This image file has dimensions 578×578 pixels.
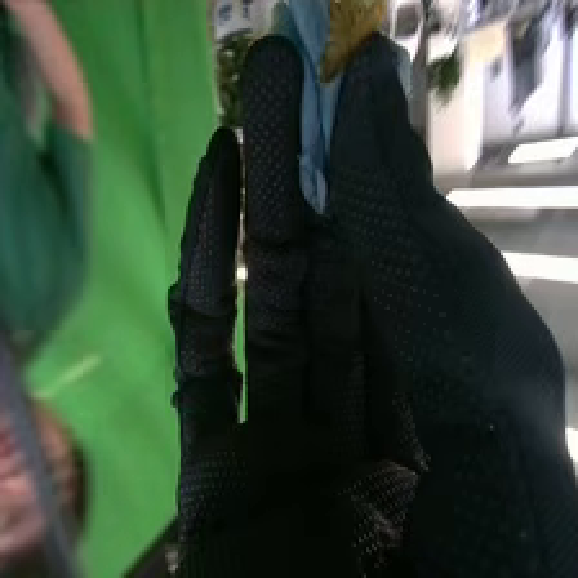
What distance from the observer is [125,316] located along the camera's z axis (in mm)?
1134

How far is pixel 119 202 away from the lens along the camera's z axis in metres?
1.079

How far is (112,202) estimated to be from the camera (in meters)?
1.061

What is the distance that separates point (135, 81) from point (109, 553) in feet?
3.535

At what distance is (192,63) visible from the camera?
1243 millimetres

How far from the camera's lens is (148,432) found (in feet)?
4.098

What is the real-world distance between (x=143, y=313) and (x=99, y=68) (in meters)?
0.522

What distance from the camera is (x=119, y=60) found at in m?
1.040

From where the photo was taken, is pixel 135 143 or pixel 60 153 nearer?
pixel 60 153

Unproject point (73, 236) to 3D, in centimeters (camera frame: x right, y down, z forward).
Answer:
(-48.1, -6.3, 63.7)

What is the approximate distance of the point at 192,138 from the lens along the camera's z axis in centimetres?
125.7

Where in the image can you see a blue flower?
(310, 81)

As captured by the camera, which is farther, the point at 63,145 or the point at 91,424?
the point at 91,424

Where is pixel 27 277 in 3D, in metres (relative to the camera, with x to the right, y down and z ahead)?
(-0.519, -0.011, 0.566)

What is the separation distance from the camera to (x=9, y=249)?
536 mm

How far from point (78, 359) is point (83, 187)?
22.64 inches

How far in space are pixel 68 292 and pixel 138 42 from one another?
0.678 metres
